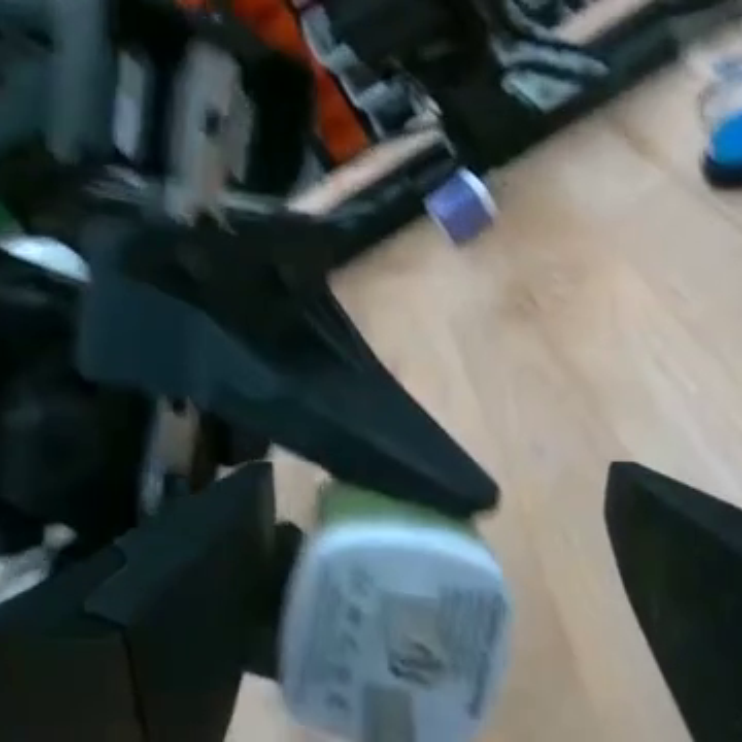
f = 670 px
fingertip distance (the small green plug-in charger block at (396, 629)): 3 cm
